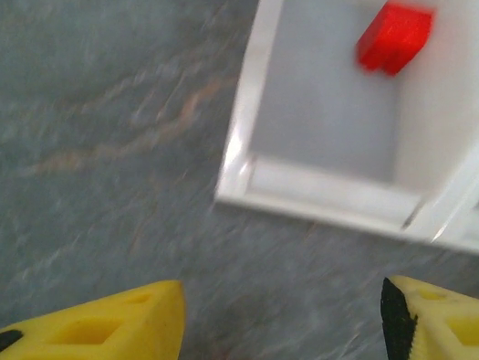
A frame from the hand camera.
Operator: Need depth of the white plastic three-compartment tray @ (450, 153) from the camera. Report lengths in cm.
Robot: 18.0 cm
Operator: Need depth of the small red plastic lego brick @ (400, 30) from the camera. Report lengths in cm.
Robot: 22.0 cm
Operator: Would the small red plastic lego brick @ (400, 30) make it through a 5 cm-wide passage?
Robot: yes
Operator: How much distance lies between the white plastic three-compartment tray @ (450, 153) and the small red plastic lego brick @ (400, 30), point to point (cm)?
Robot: 8.7 cm
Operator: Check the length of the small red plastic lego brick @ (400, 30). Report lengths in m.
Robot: 0.049 m
